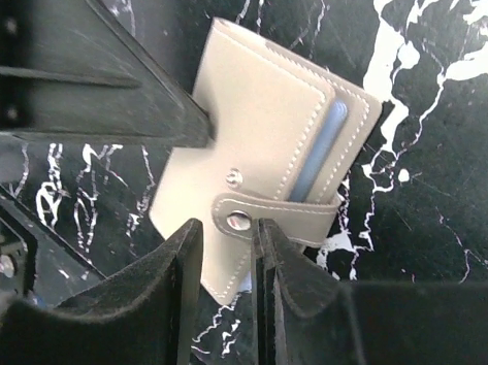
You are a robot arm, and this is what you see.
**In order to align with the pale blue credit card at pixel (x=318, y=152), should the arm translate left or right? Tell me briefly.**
For the pale blue credit card at pixel (x=318, y=152), it's right.

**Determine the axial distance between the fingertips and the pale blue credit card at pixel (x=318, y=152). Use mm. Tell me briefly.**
20 mm forward.

